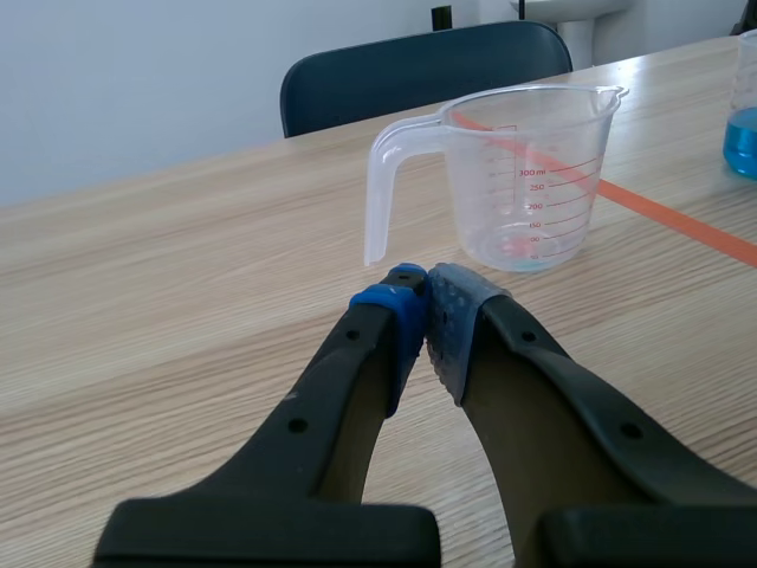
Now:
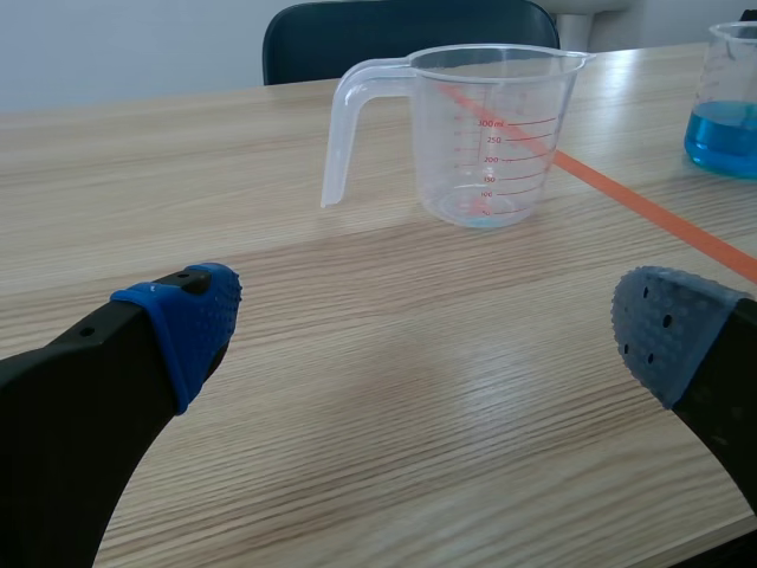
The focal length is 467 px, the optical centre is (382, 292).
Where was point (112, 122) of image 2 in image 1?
[148, 194]
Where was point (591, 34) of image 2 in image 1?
[595, 38]
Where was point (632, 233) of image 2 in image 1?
[686, 260]
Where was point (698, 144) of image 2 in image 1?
[741, 153]
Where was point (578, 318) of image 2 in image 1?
[649, 363]
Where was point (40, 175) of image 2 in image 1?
[89, 257]
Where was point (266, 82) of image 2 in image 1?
[287, 134]
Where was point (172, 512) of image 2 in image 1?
out of view
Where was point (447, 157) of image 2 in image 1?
[489, 208]
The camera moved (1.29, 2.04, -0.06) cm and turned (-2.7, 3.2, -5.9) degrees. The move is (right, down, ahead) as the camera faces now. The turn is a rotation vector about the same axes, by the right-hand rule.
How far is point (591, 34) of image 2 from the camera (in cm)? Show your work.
In image 1: (595, 38)
Lens distortion: small
With the camera's turn undone = (595, 38) rotated by (2.7, -3.2, 5.9) degrees = (595, 38)
Parallax in x = 595 - 591 = 4 px, too small to triangulate
Depth ≈ 209.1 cm
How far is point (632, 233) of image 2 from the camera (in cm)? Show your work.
In image 1: (686, 260)
Lens distortion: small
With the camera's turn undone = (686, 260) rotated by (2.7, -3.2, 5.9) degrees = (654, 268)
Parallax in y = 268 - 233 = 35 px
Pixels from centre = 268 - 292 = -24 px
Depth = (focal length × move down - pixels from centre × move ahead) / parallax = (467 × 2.04 - (-24) × (-0.06)) / 35 = (952.68 - 1.44) / 35 = 951.24 / 35 = 27.2 cm
